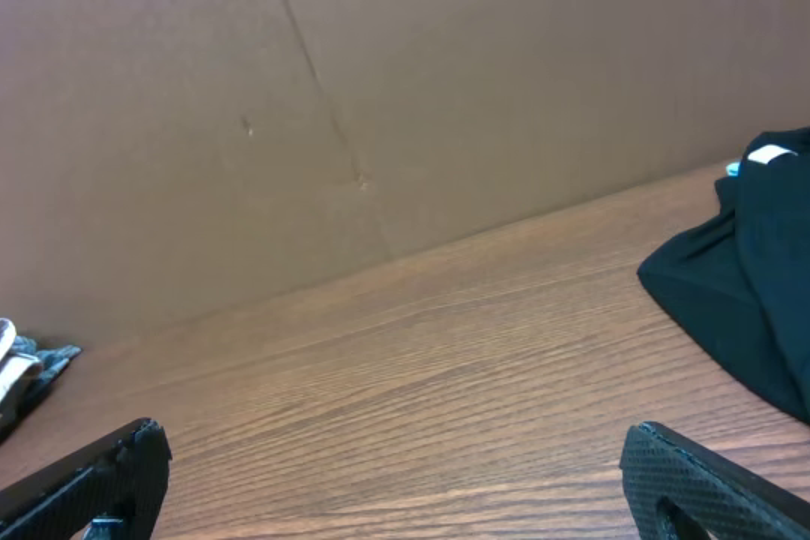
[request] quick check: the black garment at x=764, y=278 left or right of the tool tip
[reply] right
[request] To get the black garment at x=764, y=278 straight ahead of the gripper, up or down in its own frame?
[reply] down
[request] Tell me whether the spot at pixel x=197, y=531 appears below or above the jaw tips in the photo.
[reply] below
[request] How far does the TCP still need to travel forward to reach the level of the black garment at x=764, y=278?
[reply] 230 mm
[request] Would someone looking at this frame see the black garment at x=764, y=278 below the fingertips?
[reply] no
